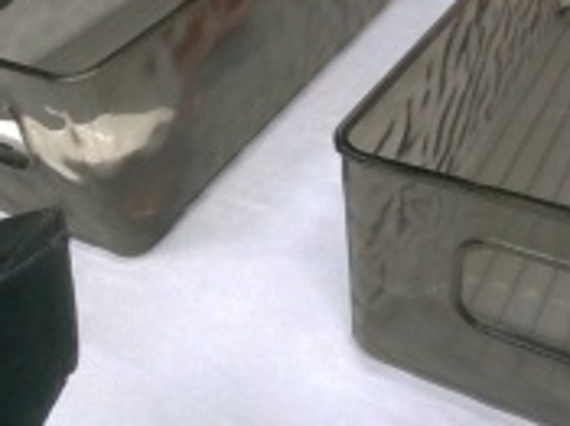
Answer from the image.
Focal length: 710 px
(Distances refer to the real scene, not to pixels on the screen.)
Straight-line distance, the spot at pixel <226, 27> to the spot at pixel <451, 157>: 4 in.
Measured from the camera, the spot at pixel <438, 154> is 10 in away.
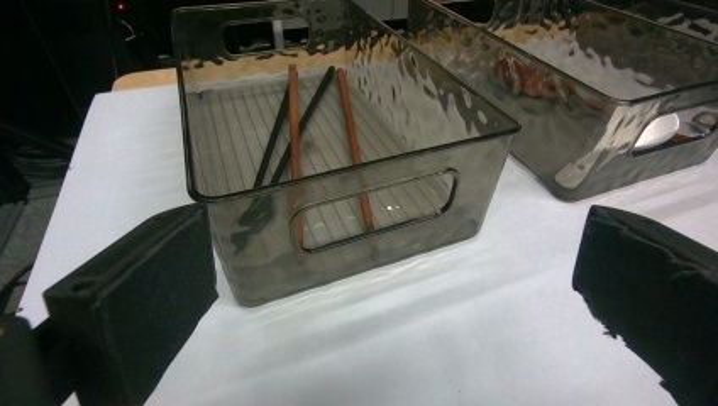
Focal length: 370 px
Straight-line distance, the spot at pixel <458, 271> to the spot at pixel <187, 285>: 7 in.
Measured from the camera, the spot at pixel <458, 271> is 8 in away.
